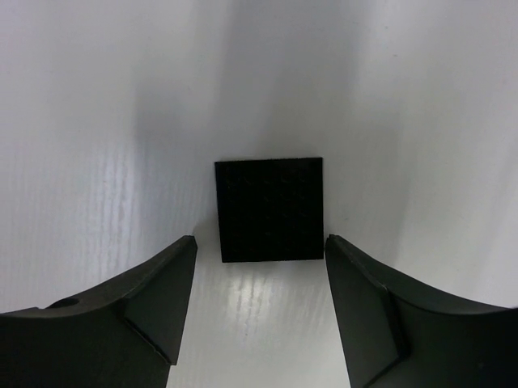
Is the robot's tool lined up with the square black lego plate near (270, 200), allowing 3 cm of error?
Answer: Yep.
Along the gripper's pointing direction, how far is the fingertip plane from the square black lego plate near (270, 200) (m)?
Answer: About 0.011 m, forward only.
